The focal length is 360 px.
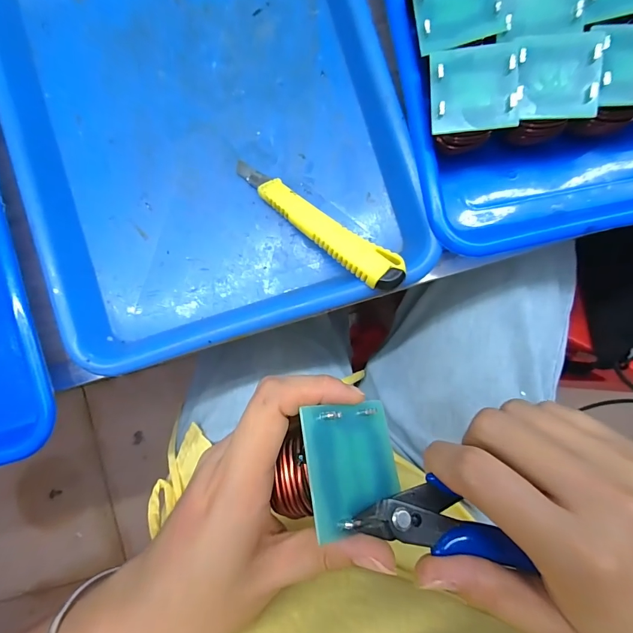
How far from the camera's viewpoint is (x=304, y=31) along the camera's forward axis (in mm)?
258

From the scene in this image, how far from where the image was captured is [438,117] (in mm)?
206

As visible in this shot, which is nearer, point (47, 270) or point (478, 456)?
point (478, 456)

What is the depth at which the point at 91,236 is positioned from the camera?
0.26 metres

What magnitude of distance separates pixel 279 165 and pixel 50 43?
0.621ft

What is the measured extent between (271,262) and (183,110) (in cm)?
12.8

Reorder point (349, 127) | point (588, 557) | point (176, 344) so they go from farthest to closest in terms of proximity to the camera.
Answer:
point (349, 127) > point (176, 344) > point (588, 557)

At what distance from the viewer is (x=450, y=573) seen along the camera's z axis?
0.12 meters

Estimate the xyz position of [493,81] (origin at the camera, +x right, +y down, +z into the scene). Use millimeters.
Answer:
(98, -130, 202)

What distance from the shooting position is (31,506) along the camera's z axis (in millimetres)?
1059

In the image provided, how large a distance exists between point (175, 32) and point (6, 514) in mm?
1356

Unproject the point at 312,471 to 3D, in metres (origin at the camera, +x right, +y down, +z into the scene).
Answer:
(-0.002, 0.056, 0.132)

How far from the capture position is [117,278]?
0.26 metres

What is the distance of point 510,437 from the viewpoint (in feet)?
0.45

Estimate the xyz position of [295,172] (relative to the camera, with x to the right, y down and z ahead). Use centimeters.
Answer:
(-1.5, -10.1, 25.6)

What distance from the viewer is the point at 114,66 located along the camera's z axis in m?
0.26

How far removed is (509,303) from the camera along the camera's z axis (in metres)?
0.30

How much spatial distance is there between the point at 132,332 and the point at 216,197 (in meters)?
0.11

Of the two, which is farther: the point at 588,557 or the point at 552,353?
the point at 552,353

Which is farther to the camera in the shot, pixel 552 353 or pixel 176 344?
pixel 552 353

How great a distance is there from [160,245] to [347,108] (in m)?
0.16

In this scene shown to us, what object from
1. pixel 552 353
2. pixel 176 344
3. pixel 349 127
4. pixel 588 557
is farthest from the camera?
pixel 552 353

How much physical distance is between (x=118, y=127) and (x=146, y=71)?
0.04 metres
